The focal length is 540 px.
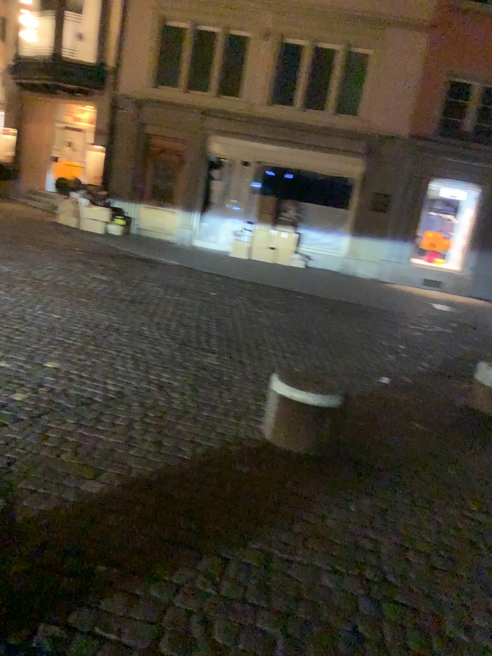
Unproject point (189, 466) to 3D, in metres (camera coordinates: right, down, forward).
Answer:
(-0.29, 0.77, 2.86)

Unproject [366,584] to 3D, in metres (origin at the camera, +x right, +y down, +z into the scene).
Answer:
(0.48, 1.04, 2.14)

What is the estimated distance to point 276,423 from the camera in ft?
10.8

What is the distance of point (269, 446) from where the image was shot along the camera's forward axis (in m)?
3.26

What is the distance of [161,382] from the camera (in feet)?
13.3

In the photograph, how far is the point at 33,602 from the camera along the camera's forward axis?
1.73m

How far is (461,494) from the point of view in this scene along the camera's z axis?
302cm

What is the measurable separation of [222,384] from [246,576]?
224cm

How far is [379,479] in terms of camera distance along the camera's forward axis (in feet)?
10.0

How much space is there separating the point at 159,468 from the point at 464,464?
196 cm

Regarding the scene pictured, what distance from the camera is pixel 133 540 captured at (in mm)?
2160

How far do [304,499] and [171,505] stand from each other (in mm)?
678

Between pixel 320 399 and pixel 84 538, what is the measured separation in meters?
1.54

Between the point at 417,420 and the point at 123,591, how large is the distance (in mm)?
2904

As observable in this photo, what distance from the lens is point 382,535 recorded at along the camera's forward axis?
8.16 feet

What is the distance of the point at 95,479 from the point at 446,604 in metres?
1.59

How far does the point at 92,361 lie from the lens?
4188 millimetres

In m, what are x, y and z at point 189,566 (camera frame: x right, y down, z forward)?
(-0.21, 0.93, 2.06)
